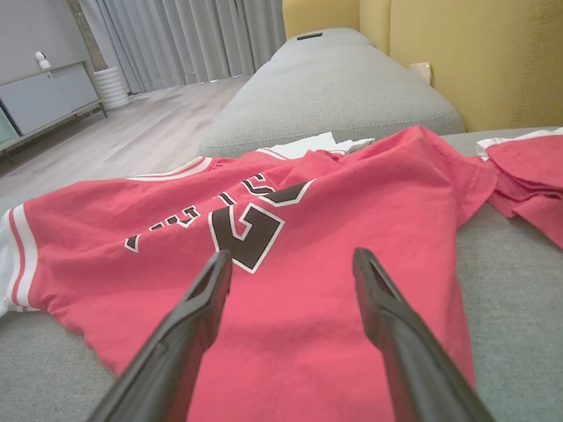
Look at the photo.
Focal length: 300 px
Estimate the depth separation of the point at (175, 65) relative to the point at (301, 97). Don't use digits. Two hundred ninety-four centimetres.
